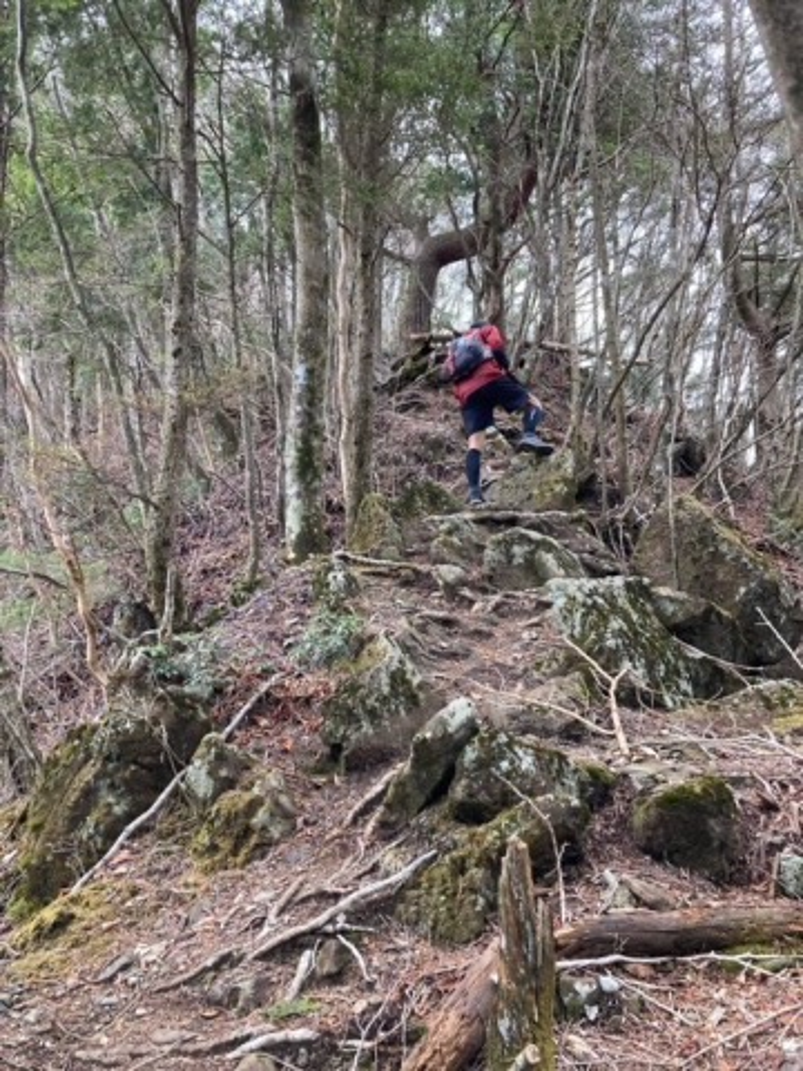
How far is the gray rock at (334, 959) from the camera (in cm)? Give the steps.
Edge pixels: (331, 938), (331, 980)
Real size: about 16.8 cm
Apparent size = 980 - 938 = 42 px
Focal length: about 850 px
Distance = focal length * real size / apparent size = 850 * 16.8 / 42 = 340.0 cm
